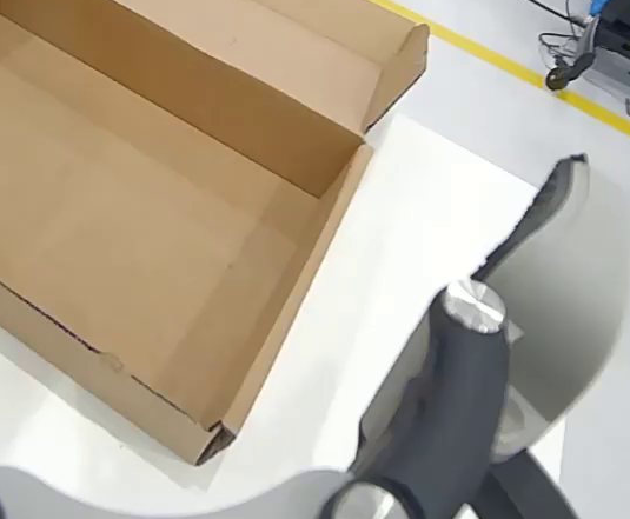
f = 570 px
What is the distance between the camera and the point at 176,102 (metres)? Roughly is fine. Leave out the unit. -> 0.41
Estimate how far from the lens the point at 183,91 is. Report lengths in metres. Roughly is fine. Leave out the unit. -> 0.40
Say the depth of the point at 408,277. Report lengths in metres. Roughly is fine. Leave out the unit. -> 0.42
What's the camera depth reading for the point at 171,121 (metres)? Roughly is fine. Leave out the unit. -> 0.41
